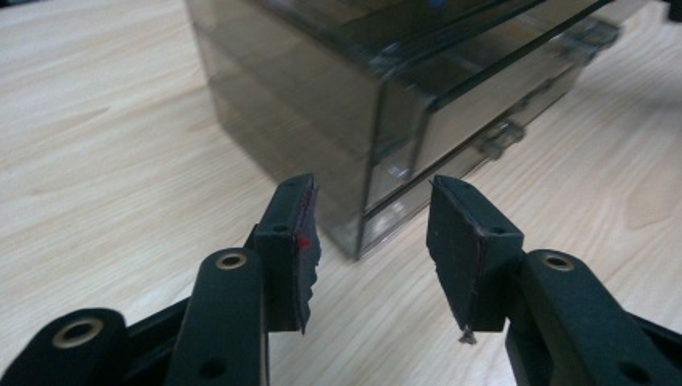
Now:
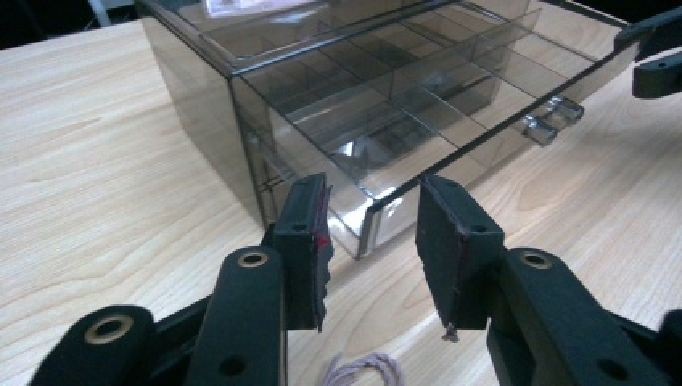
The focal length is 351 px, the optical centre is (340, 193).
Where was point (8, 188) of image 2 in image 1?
[3, 204]
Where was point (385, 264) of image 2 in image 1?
hidden
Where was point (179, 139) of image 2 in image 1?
[214, 136]
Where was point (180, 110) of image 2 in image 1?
[221, 102]
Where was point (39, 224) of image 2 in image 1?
[51, 254]
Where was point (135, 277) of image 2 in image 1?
hidden
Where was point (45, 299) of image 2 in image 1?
hidden
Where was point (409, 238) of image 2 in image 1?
hidden
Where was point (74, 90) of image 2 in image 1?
[70, 71]
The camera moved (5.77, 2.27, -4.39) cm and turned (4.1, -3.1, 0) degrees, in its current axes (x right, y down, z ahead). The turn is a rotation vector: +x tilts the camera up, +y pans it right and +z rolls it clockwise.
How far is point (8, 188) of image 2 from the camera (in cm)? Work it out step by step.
Same point in image 1: (3, 204)
Lens distortion: small
Without the rotation = (3, 204) rotated by (-4.1, 3.1, 0) degrees = (36, 228)
Shift in y = 228 - 188 = 40 px
Pixels from centre = 228 - 193 = 35 px
Depth = (focal length · move down - pixels from centre · move ahead) / shift = (351 · 2.27 - 35 · (-4.39)) / 40 = (796.77 - (-153.65)) / 40 = 950.42 / 40 = 23.8 cm
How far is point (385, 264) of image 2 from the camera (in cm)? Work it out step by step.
Same point in image 1: hidden, so can't triangulate
Depth ≈ 20.1 cm
